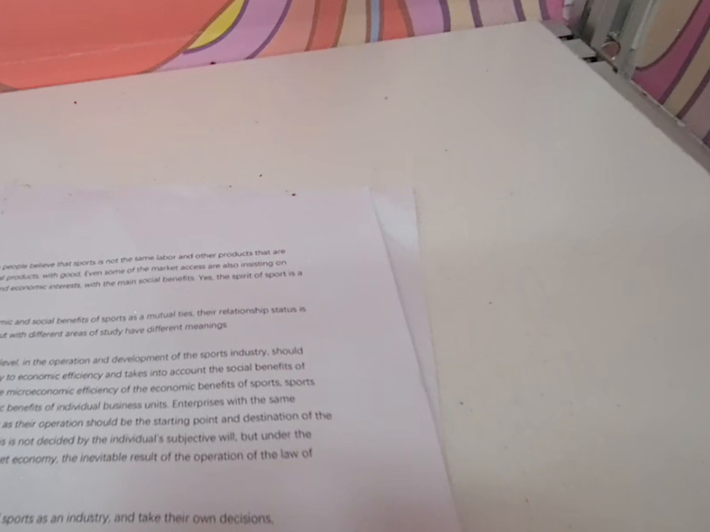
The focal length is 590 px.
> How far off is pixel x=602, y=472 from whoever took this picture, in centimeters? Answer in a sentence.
Pixel x=602, y=472 is at a depth of 20 centimeters.
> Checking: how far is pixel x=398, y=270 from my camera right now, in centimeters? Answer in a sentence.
Pixel x=398, y=270 appears at a camera distance of 25 centimeters.
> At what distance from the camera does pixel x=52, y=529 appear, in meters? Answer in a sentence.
From the lens, pixel x=52, y=529 is about 0.16 meters away.
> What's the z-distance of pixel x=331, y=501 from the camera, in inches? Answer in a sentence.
Pixel x=331, y=501 appears at a camera distance of 7 inches.
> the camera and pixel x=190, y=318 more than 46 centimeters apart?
no
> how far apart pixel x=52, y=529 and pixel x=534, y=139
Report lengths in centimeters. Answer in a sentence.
The 3D distance between pixel x=52, y=529 and pixel x=534, y=139 comes to 27 centimeters.
